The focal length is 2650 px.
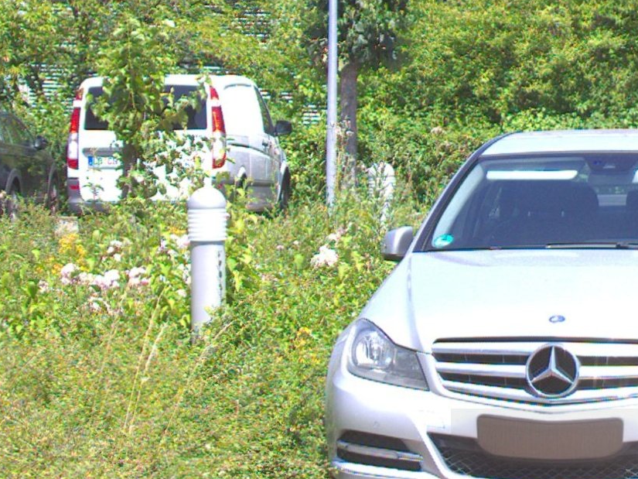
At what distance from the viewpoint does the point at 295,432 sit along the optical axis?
388 inches

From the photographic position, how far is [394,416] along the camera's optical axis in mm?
9204

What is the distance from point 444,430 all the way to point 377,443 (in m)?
0.32

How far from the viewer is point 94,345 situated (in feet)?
34.6

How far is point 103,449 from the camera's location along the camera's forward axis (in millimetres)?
7972

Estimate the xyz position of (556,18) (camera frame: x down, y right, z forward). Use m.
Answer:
(-2.89, 3.12, 34.74)

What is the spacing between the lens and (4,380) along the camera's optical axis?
32.0 feet

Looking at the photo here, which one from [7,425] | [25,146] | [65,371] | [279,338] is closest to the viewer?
[7,425]

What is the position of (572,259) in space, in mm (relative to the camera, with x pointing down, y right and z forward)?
(75, 960, 10003)

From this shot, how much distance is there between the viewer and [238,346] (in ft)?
35.6

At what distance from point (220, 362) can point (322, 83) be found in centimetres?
2584

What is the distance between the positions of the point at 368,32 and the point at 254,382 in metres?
20.9

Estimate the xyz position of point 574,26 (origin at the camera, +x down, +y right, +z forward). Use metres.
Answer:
(-2.81, 3.39, 35.12)

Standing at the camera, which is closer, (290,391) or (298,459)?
(298,459)

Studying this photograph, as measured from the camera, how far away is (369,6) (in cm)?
3130

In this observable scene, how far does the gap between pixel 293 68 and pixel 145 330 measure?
26.4 m

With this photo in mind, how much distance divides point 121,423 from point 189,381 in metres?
0.92

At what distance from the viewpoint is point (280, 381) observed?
32.9 feet

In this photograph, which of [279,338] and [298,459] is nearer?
[298,459]

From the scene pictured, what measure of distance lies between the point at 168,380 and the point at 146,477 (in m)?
2.21

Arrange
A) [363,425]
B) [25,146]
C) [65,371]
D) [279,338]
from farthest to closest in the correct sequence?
[25,146] → [279,338] → [65,371] → [363,425]

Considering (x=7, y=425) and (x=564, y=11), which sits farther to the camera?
(x=564, y=11)

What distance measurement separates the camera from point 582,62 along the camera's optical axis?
34118 mm
